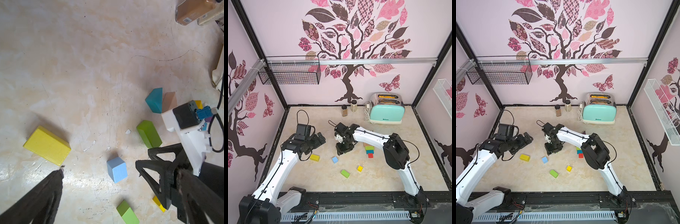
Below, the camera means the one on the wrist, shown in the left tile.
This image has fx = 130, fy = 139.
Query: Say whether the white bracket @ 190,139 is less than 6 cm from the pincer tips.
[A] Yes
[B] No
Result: [B] No
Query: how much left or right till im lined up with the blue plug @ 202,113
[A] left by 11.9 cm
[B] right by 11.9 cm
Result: [B] right by 11.9 cm
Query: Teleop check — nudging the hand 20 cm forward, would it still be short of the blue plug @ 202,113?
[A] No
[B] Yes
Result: [A] No
